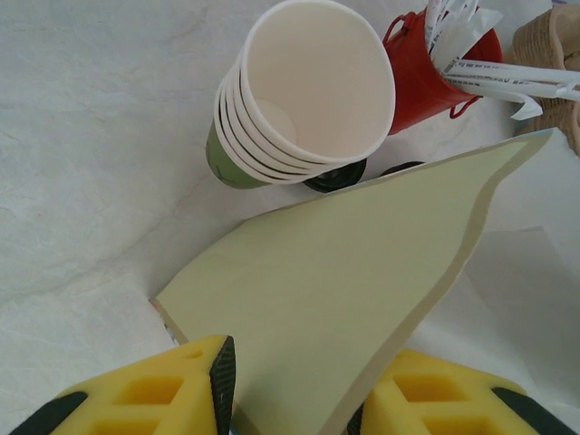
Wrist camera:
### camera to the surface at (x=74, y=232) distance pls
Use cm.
28.1

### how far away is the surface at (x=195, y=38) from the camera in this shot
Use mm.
332

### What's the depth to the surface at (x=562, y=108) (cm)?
42.4

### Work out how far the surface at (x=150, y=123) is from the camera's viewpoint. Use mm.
310

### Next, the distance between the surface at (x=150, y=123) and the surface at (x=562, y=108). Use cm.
46.8

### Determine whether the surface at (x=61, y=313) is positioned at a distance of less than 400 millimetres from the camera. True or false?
True.

